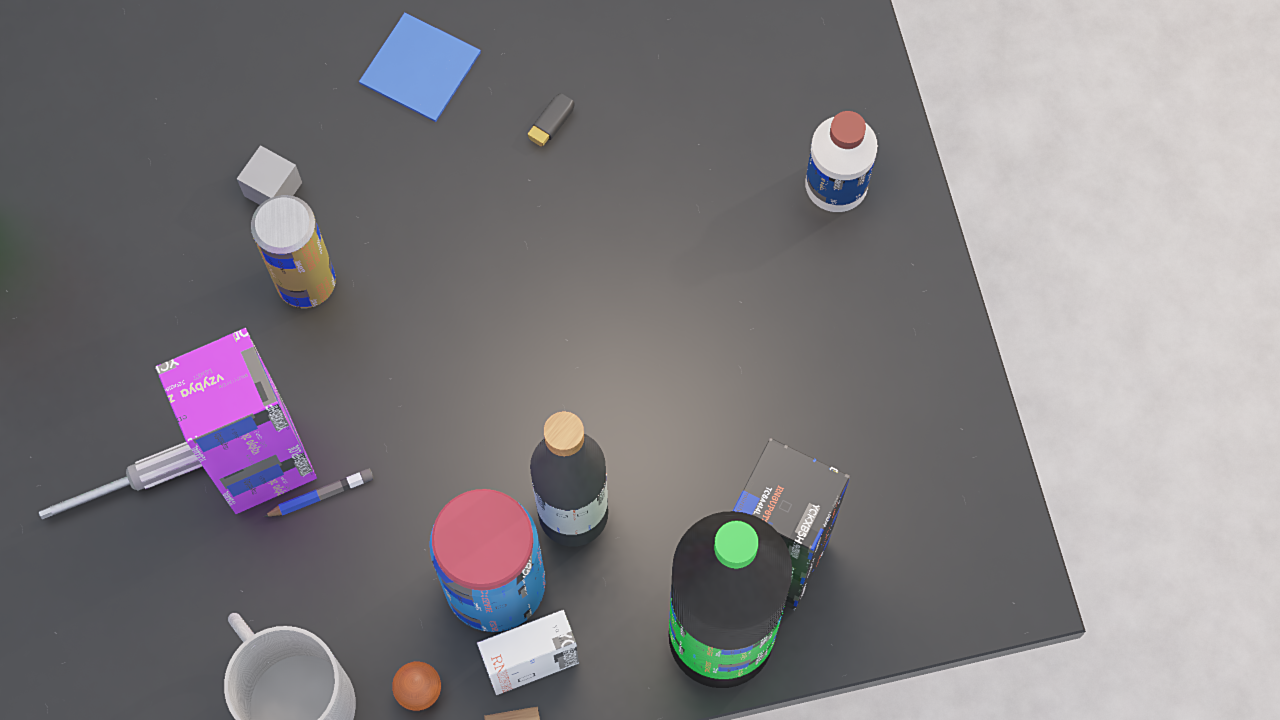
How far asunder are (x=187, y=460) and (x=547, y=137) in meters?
0.43

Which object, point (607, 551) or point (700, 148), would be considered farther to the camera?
point (700, 148)

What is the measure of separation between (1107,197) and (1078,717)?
2.319 ft

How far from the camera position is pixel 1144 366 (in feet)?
9.03

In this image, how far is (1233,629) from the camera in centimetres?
263.5

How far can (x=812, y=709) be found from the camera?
260.2 cm

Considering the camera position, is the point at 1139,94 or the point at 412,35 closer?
the point at 412,35

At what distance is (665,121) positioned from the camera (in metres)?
1.92

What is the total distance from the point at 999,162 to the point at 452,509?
1421 mm

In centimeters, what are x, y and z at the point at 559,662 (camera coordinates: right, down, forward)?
(-6.6, 24.7, 171.9)

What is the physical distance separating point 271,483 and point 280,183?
0.904ft

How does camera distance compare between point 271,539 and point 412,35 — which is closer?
point 271,539

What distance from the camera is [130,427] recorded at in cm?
182.2

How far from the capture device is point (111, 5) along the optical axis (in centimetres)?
196.0

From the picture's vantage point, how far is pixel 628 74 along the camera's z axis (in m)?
1.94

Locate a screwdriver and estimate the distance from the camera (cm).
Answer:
(139, 476), 178.4 cm

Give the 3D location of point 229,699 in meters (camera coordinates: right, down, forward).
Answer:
(-0.320, 0.265, 1.639)

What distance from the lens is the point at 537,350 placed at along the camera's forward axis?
1845mm
